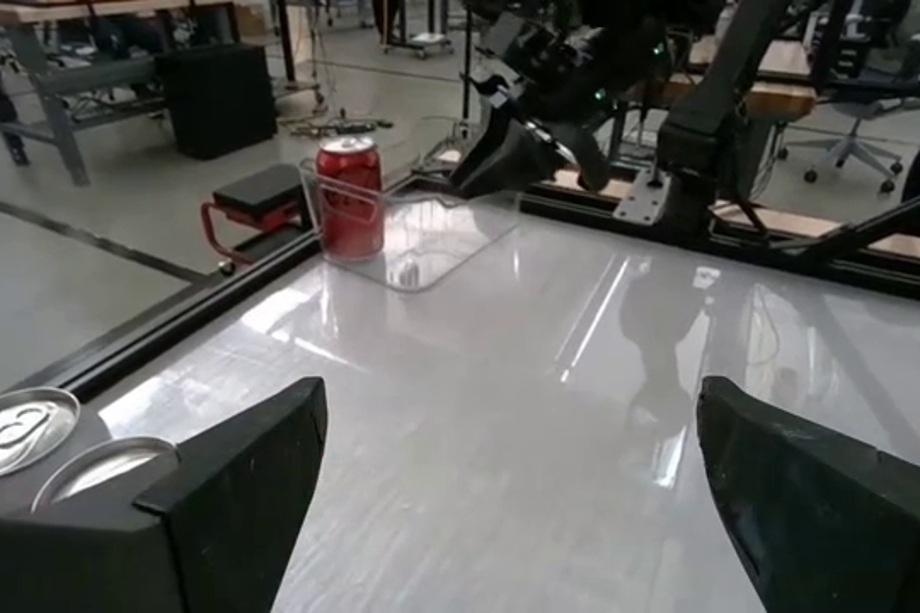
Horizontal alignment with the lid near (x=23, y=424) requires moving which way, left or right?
Left.
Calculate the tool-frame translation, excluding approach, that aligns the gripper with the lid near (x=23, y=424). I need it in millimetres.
213 millimetres left, 79 millimetres down.
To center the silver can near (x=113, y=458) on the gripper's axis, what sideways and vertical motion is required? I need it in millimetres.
161 millimetres left, 84 millimetres down.
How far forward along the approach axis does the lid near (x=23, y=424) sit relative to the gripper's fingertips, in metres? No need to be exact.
0.12 metres.
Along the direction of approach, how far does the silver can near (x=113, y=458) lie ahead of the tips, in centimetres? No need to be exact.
10 centimetres.
